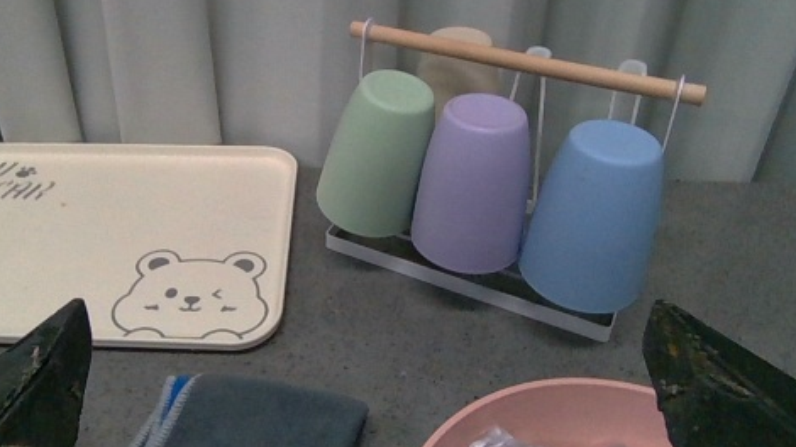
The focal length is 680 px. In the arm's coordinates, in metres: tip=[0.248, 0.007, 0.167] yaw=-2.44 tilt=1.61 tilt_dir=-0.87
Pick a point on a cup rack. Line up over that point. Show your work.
Cup rack: pixel (503, 288)
Where the gripper would land: below the picture
Offset right in the picture ≈ 0.135 m
Offset up in the picture ≈ 0.321 m
Picture right, in the arm's axes = (cos(yaw), sin(yaw)) = (cos(-2.44), sin(-2.44)) = (-0.764, -0.645)
Picture up, in the arm's axes = (-sin(yaw), cos(yaw)) = (0.645, -0.764)
Move = offset right * picture right + offset up * picture up = 0.135 * (-0.764, -0.645) + 0.321 * (0.645, -0.764) = (0.104, -0.332) m
Target = tip + move = (0.248, 0.007) + (0.104, -0.332) = (0.352, -0.325) m
Distance to move = sqrt(0.104^2 + (-0.332)^2) = 0.348 m
Lined up before moving (within 0.02 m)? 0.348 >= 0.02, so no
